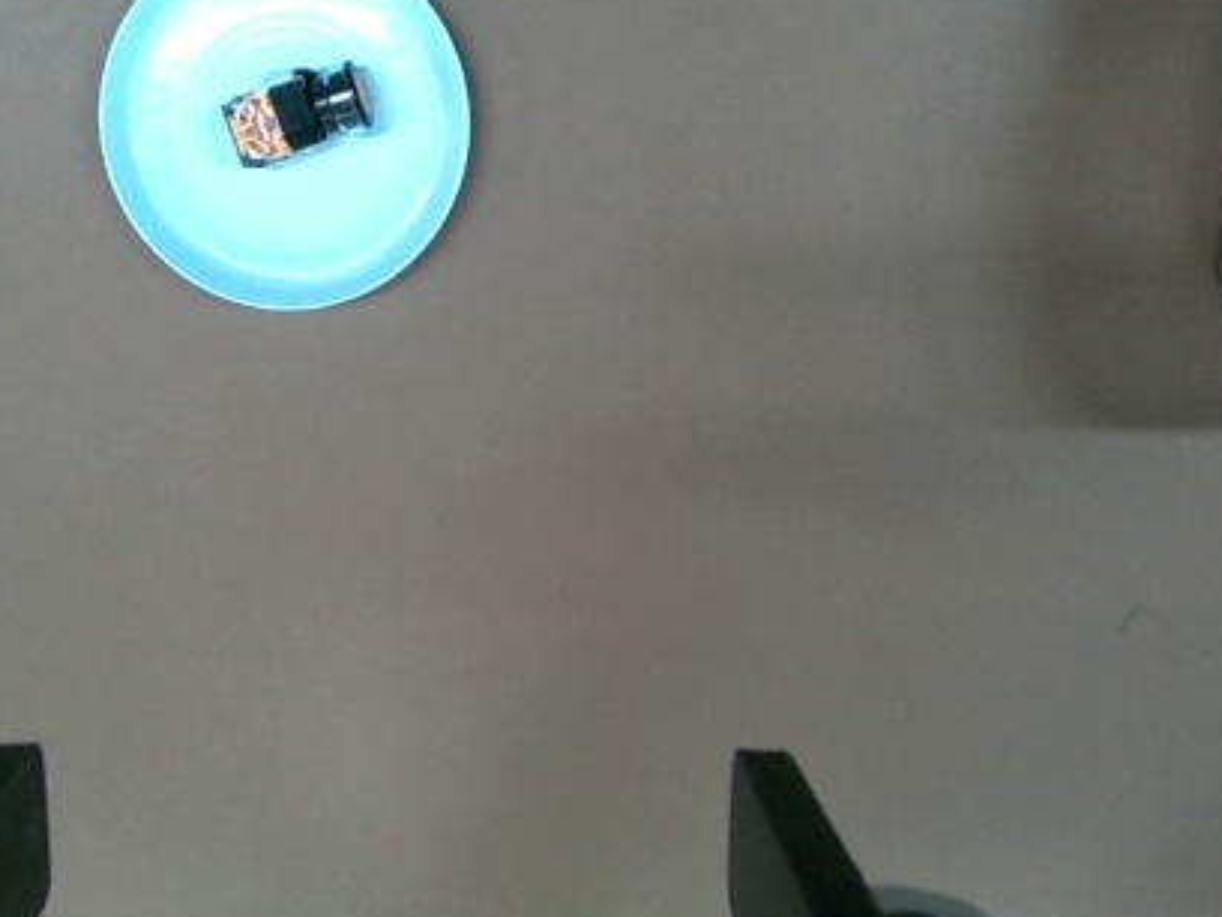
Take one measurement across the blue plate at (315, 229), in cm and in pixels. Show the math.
Actual size ≈ 18.4 cm
Opposite edges: (100, 119), (468, 119)
Size in the image = 468 - 100 = 368 px
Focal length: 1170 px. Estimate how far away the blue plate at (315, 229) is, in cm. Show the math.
Distance = focal length * actual size / size in the image = 1170 * 18.4 / 368 = 58.5 cm
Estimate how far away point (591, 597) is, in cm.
64.2
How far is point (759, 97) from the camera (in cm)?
57.6
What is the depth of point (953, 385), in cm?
60.4
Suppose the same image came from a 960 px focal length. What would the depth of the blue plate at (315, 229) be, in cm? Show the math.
Distance = focal length * actual size / size in the image = 960 * 18.4 / 368 = 48.0 cm
